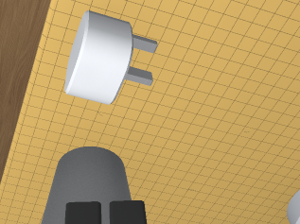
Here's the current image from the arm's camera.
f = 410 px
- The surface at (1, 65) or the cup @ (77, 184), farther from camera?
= surface at (1, 65)
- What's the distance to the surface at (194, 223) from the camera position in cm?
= 37.4
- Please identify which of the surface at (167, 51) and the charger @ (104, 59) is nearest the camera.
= charger @ (104, 59)
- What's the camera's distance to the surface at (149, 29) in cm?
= 24.2
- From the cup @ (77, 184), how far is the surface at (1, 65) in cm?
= 119.3
